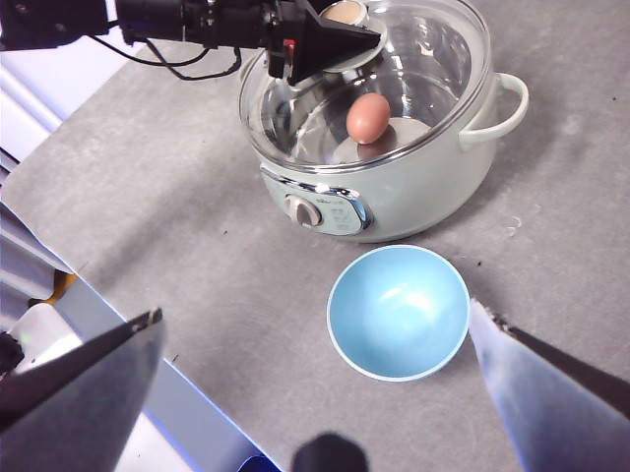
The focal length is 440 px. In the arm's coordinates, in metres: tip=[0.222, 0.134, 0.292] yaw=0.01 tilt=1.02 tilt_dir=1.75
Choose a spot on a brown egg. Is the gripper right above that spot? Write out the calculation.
Brown egg: at (366, 117)
Going straight down, the gripper lands at: (414, 468)
Offset right in the picture ≈ -0.003 m
Offset up in the picture ≈ 0.304 m
Picture right, in the arm's axes = (cos(yaw), sin(yaw)) = (cos(0.01), sin(0.01)) = (1.000, 0.010)
Picture up, in the arm's axes = (-sin(yaw), cos(yaw)) = (-0.010, 1.000)
Move = offset right × picture right + offset up × picture up = -0.003 × (1.000, 0.010) + 0.304 × (-0.010, 1.000) = (-0.006, 0.304) m
New position = tip + move = (0.222, 0.134) + (-0.006, 0.304) = (0.216, 0.438) m
Length of the move = √((-0.006)² + 0.304²) = 0.304 m
Lined up (within 0.02 m)? 0.304 ≥ 0.02, so no
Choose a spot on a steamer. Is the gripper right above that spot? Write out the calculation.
Steamer: at (413, 197)
Going straight down, the gripper lands at: (414, 468)
Offset right in the picture ≈ 0.032 m
Offset up in the picture ≈ 0.200 m
Picture right, in the arm's axes = (cos(yaw), sin(yaw)) = (cos(0.01), sin(0.01)) = (1.000, 0.010)
Picture up, in the arm's axes = (-sin(yaw), cos(yaw)) = (-0.010, 1.000)
Move = offset right × picture right + offset up × picture up = 0.032 × (1.000, 0.010) + 0.200 × (-0.010, 1.000) = (0.030, 0.200) m
New position = tip + move = (0.222, 0.134) + (0.030, 0.200) = (0.252, 0.334) m
Length of the move = √(0.030² + 0.200²) = 0.202 m
Lined up (within 0.02 m)? 0.202 ≥ 0.02, so no
